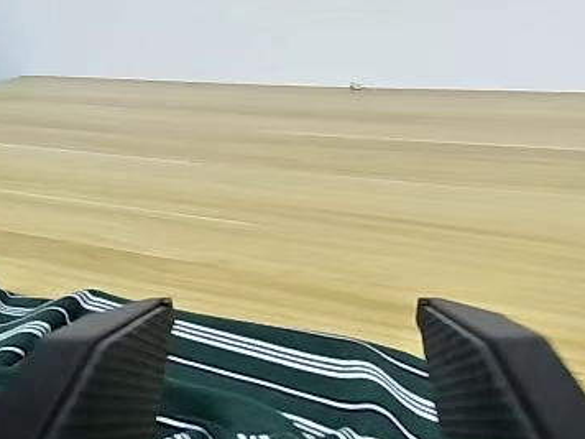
Quick one: the spot at <564, 79> nearer the lens than the spot at <544, 196>? (yes/no) No
quick check: the spot at <78, 61> or the spot at <457, 286> closer to cam? The spot at <457, 286>
Tell me how far into the scene the spot at <575, 314> sits, measured from the camera. Report lengths in cm. Approx. 27.8 centimeters
How far off is the spot at <22, 332> from whoever took this picture? Report lengths in cm. Approx. 26.9 centimeters
Find the distance between the spot at <564, 79> and the spot at <457, 286>. Report lengths in cm. Approx. 48.7 centimeters
